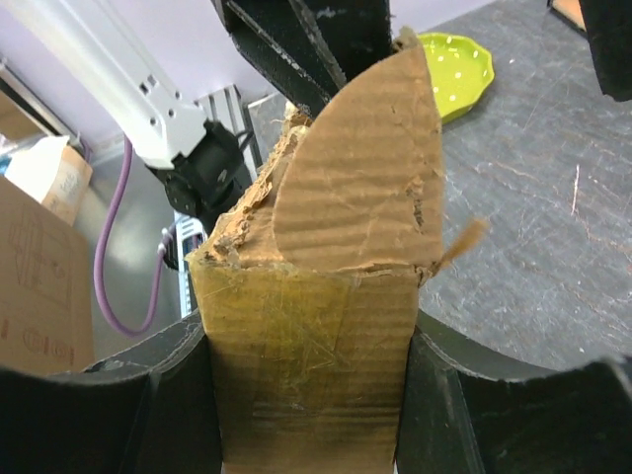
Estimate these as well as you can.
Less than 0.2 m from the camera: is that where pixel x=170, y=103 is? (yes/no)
No
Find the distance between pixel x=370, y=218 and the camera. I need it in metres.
Approximately 0.083 m
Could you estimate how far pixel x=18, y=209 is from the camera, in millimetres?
Approximately 437 mm
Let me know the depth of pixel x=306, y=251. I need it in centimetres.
Approximately 8.3 cm
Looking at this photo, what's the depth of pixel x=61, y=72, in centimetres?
Approximately 59.0 cm
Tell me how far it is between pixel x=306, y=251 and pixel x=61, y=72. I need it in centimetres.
Approximately 68.9 cm
